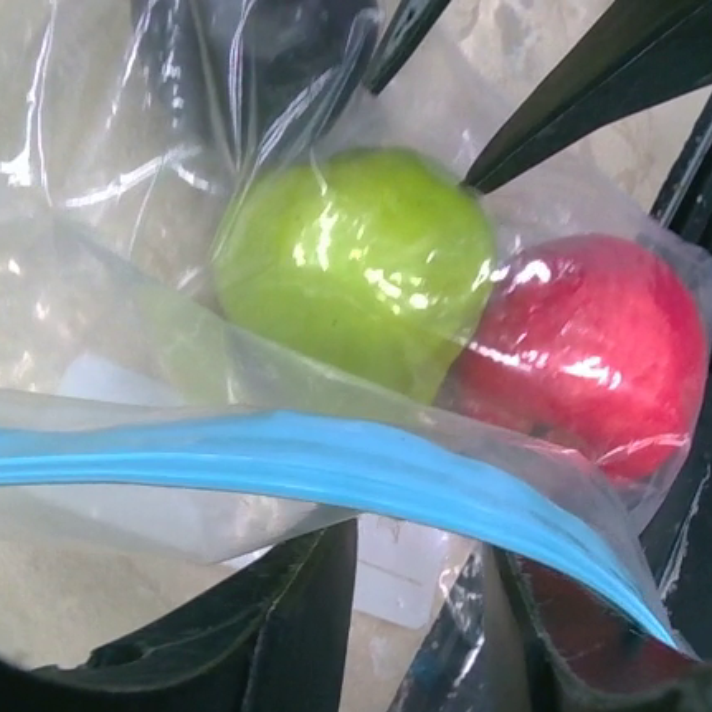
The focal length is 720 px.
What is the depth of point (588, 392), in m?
0.189
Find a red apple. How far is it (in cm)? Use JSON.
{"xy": [593, 356], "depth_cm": 18.7}
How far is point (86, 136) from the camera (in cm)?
19.2
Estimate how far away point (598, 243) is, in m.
0.195
